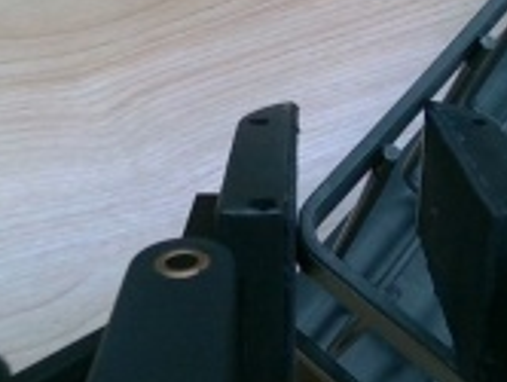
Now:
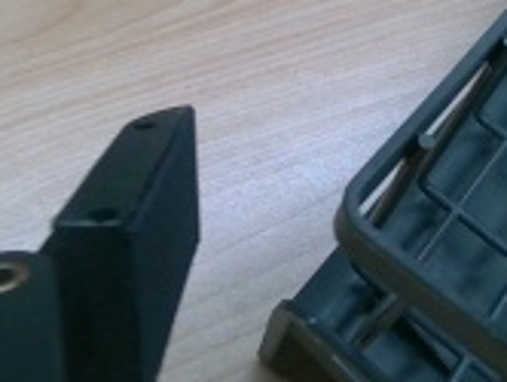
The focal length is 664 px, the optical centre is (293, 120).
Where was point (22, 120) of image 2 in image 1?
[159, 86]
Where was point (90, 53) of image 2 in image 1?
[216, 20]
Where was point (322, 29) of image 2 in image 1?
out of view
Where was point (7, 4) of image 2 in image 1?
out of view
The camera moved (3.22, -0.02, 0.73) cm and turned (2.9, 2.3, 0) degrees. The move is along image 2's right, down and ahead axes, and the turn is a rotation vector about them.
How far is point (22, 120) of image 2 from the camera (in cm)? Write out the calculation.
Match in image 1: (159, 86)
Lens distortion: small
Corrected for the turn = (159, 86) rotated by (-2.9, -2.3, 0) degrees = (131, 119)
Parallax in x = 131 - 22 = 109 px
Pixels from centre = 131 - 293 = -162 px
Depth = (focal length * move right - pixels from centre * move ahead) / parallax = (664 * 3.22 - (-162) * 0.73) / 109 = (2138.08 - (-118.26)) / 109 = 2256.34 / 109 = 20.7 cm
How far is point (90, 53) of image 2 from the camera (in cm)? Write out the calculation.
Match in image 1: (216, 20)
Lens distortion: small
Corrected for the turn = (216, 20) rotated by (-2.9, -2.3, 0) degrees = (189, 54)
Parallax in x = 189 - 90 = 99 px
Pixels from centre = 189 - 293 = -104 px
Depth = (focal length * move right - pixels from centre * move ahead) / parallax = (664 * 3.22 - (-104) * 0.73) / 99 = (2138.08 - (-75.92)) / 99 = 2214 / 99 = 22.4 cm
